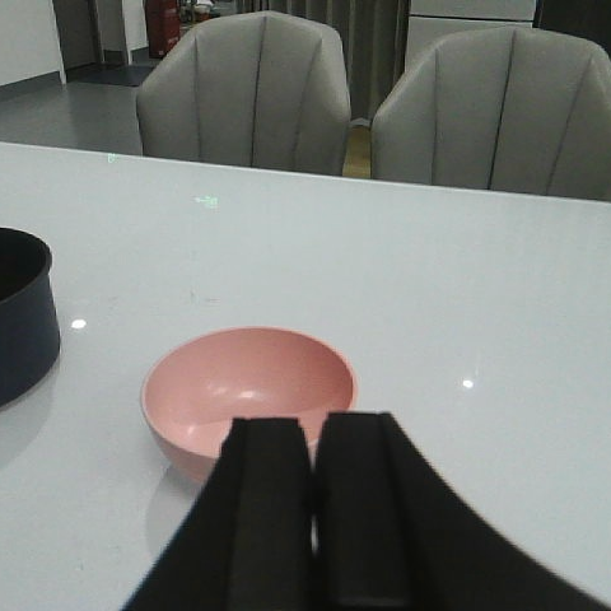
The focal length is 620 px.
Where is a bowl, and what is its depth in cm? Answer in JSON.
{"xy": [246, 372], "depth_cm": 44.6}
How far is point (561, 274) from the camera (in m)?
0.645
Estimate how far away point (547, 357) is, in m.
0.515
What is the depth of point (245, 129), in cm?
135.9
